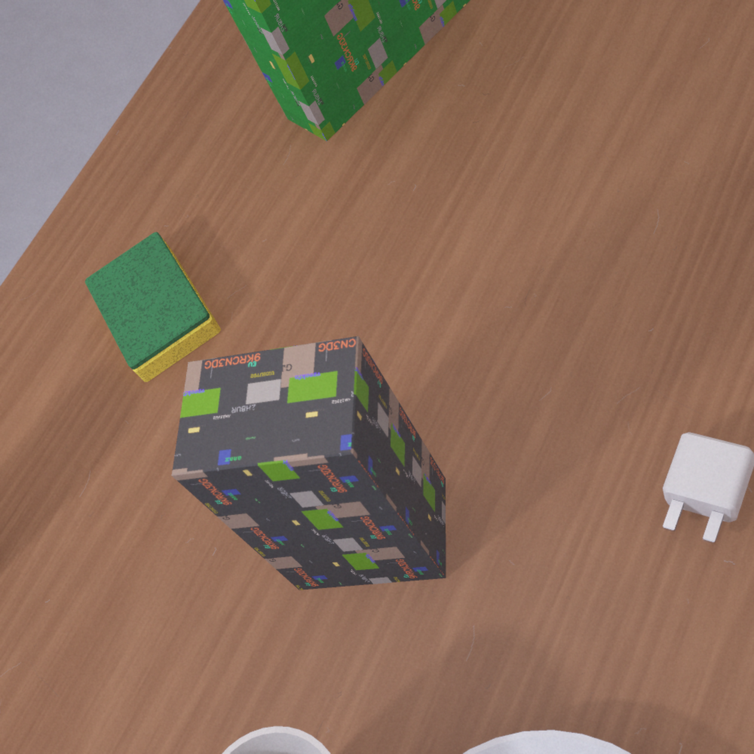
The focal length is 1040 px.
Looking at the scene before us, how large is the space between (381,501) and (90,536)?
0.277 metres

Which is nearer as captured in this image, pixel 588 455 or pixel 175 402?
pixel 588 455

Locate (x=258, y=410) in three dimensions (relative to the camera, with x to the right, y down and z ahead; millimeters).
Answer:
(-57, 16, 504)

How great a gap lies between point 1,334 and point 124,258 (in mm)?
128

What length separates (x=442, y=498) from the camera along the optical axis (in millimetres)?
628

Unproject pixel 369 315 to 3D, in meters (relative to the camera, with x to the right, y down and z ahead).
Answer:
(-0.006, -0.043, 0.728)

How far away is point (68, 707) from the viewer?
646mm

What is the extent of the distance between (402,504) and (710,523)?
170 mm

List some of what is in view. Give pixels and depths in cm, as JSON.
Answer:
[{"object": "box", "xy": [314, 464], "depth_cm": 48.6}]

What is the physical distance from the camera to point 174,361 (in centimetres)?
75.8

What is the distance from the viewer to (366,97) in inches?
32.90

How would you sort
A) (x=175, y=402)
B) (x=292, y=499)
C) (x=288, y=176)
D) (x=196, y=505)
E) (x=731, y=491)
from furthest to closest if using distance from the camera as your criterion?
(x=288, y=176) > (x=175, y=402) > (x=196, y=505) > (x=731, y=491) > (x=292, y=499)

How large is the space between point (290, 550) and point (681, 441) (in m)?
0.228

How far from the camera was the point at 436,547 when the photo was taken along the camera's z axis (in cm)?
59.8

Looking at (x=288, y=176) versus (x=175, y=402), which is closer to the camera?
(x=175, y=402)

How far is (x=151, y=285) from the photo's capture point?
2.542 ft

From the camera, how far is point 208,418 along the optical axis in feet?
1.677

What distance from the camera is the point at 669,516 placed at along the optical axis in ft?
1.882
